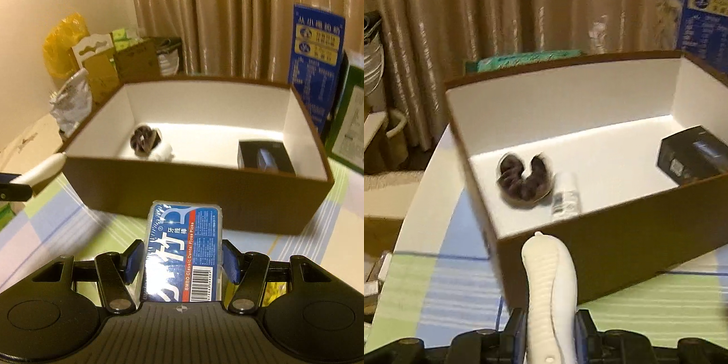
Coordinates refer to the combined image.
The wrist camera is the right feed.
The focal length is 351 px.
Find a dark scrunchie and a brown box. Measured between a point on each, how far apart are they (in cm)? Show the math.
Dark scrunchie: at (525, 181), depth: about 36.1 cm
Brown box: at (650, 251), depth: about 28.4 cm
Difference in the image plane: about 12.9 cm
Depth difference = 36.1 - 28.4 = 7.7 cm
Distance = sqrt(difference in the image plane^2 + depth difference^2) = sqrt(12.9^2 + 7.7^2) = 15.0 cm
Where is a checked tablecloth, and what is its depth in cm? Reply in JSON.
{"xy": [673, 307], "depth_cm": 30.5}
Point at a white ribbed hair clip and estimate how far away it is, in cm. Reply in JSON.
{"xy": [551, 298], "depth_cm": 14.0}
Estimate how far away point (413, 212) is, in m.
0.377
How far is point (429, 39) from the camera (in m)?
1.258
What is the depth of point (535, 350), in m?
0.126
